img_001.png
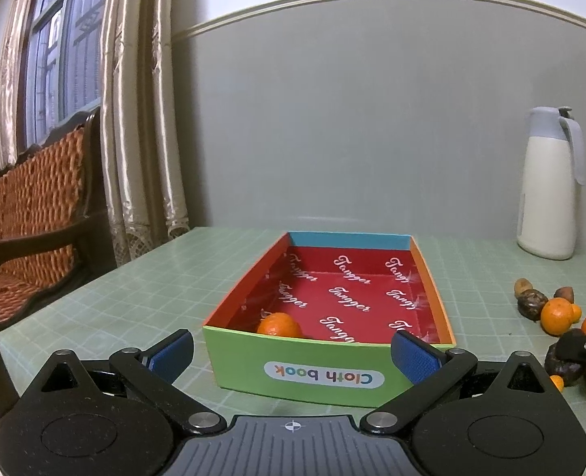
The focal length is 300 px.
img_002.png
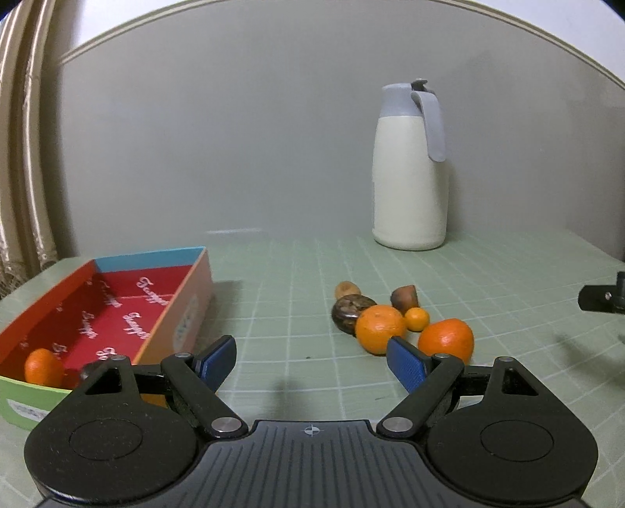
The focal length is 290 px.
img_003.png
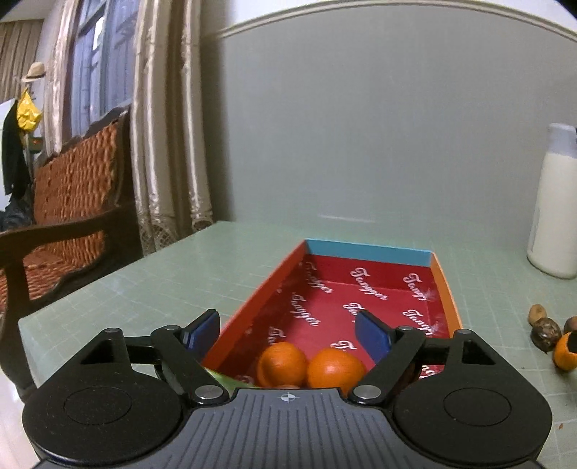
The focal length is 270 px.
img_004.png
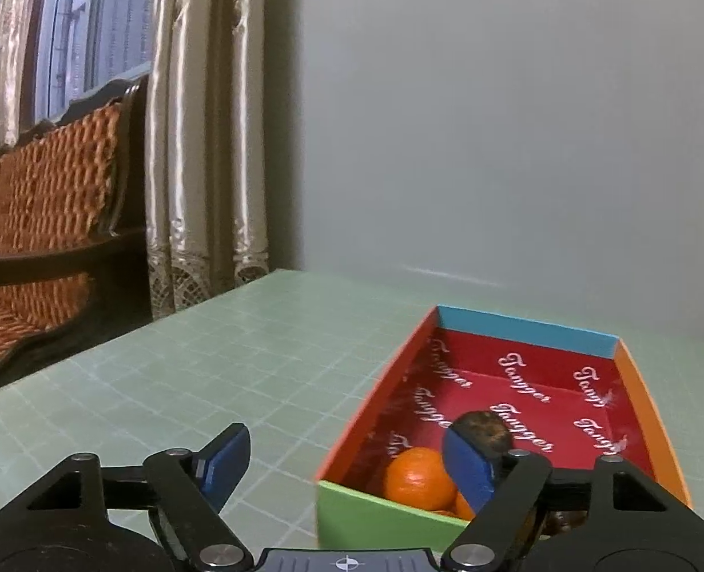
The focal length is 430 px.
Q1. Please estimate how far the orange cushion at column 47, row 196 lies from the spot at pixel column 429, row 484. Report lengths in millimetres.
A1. 1106 mm

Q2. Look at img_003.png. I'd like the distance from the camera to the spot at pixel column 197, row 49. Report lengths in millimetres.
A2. 540 mm

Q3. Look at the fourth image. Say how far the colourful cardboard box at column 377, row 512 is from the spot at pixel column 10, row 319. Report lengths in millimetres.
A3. 1208 mm

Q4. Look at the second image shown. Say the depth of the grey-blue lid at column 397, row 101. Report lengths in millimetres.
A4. 373 mm

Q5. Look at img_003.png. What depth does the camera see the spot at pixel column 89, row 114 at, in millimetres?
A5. 1363 mm

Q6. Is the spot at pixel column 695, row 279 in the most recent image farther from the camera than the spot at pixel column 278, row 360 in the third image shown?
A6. yes

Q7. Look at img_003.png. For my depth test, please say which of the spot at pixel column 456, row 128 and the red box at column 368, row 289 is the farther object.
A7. the spot at pixel column 456, row 128

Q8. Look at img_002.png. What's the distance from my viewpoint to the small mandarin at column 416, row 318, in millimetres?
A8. 238 mm

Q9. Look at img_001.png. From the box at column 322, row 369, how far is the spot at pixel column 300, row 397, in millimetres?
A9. 34 mm

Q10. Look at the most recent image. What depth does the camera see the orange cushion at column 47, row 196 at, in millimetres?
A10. 868 mm

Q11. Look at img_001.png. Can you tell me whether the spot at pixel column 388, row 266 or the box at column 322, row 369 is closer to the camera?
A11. the box at column 322, row 369

